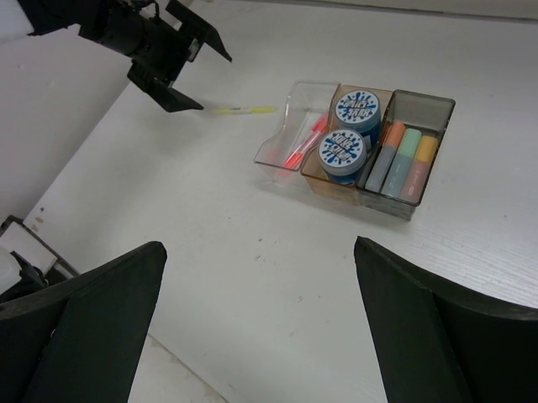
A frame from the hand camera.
Distance from the jaw tips to the grey bin at pixel [437, 102] along the approach axis? [m]

0.302 metres

If I wanted my jaws lined up with the amber bin at pixel [324, 184], how far would I slide sideways? [m]

right: 0.078 metres

If I wanted my jaws lined up with the grey bin at pixel [437, 102], how far would I slide sideways? [m]

right: 0.228 metres

After going 0.1 metres forward, am I still short of the amber bin at pixel [324, 184]? Reply YES or NO.

YES

